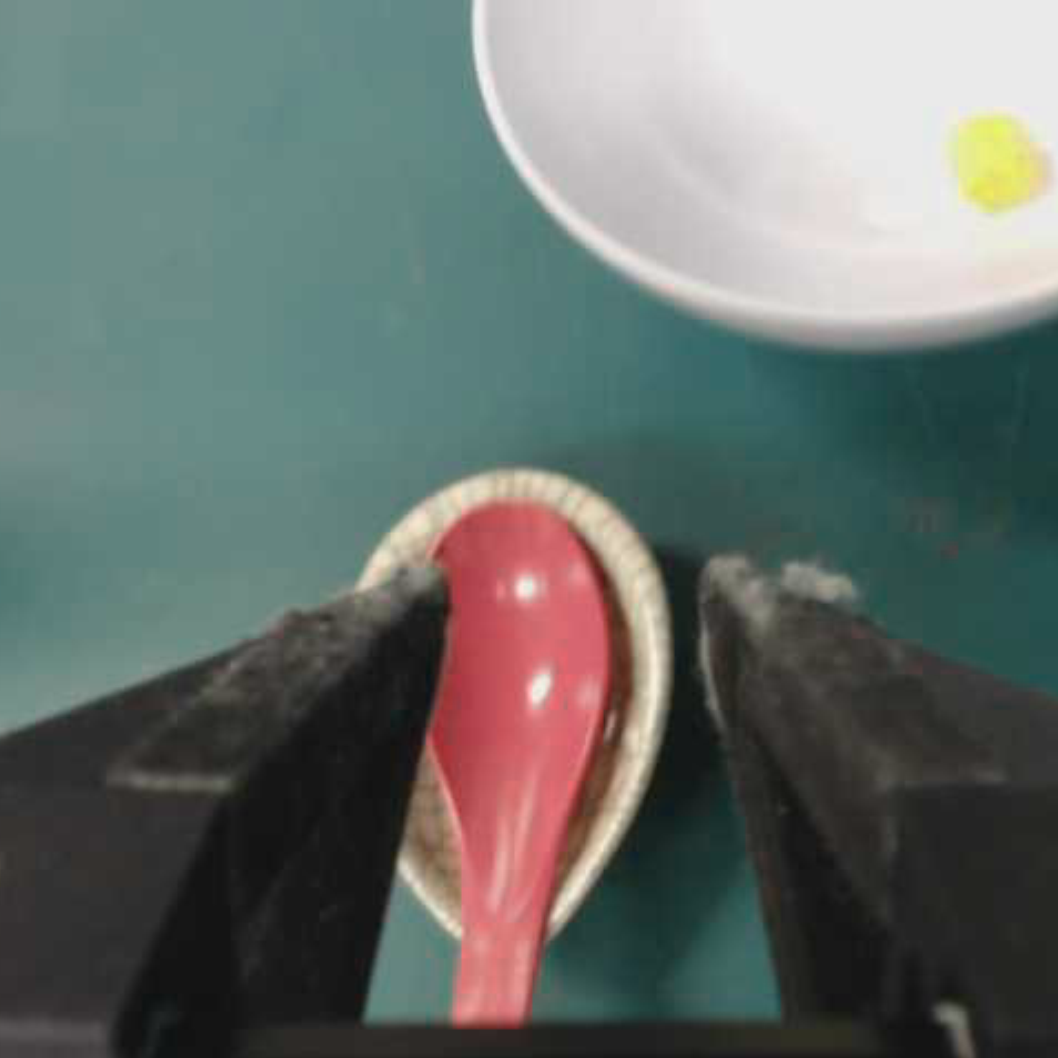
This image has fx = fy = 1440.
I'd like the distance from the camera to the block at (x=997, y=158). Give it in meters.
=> 0.285 m
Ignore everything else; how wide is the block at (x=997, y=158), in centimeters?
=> 1.7 cm
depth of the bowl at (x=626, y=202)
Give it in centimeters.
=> 27.2 cm
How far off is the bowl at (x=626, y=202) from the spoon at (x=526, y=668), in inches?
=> 3.5 in
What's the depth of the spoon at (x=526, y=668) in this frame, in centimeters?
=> 26.3 cm
